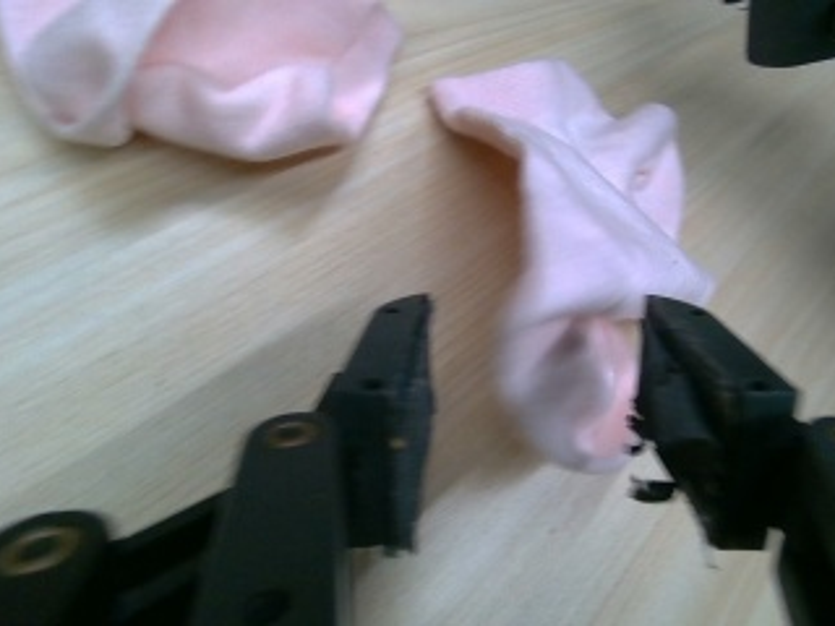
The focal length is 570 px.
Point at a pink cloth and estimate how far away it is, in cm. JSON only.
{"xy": [246, 79], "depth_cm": 12.0}
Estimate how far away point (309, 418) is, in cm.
7.2
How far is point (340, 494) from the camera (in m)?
0.062
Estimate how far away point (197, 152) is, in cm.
12.8
